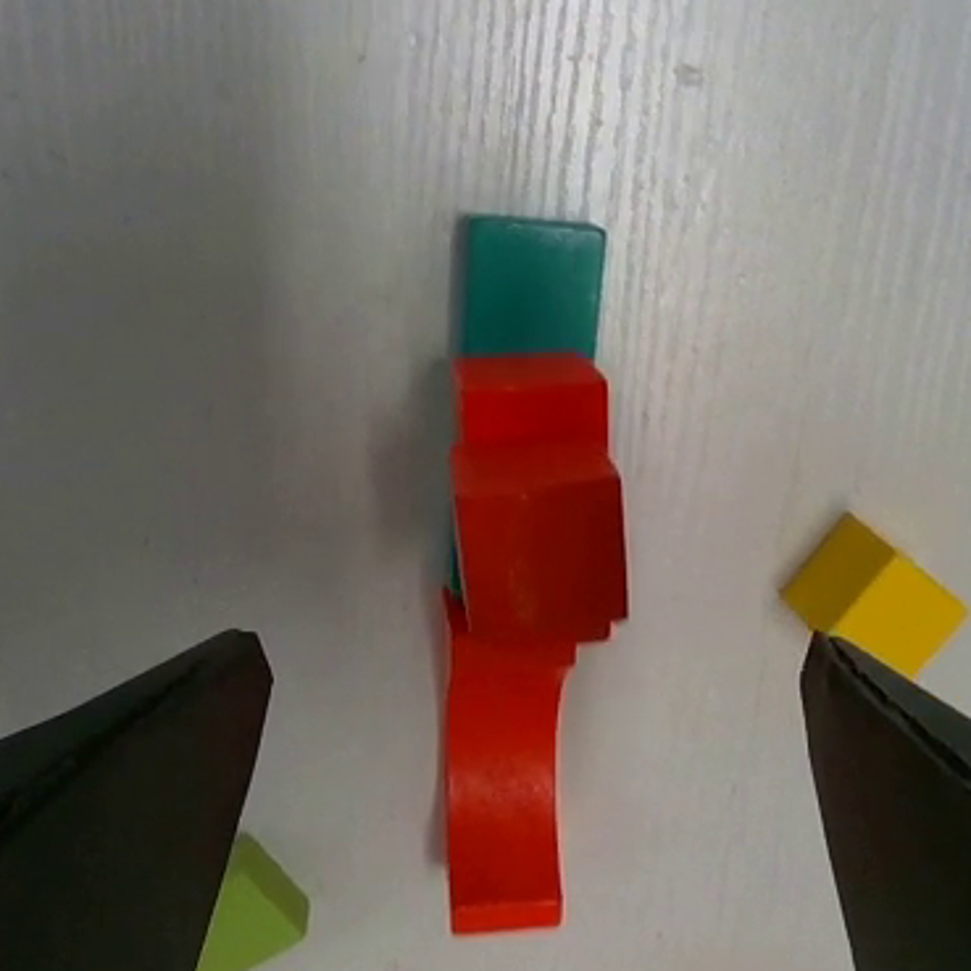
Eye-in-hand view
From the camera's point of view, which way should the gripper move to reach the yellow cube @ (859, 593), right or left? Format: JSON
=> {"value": "right"}
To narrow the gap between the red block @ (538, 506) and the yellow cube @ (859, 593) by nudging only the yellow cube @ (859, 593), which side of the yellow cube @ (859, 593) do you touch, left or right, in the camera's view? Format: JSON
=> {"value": "right"}
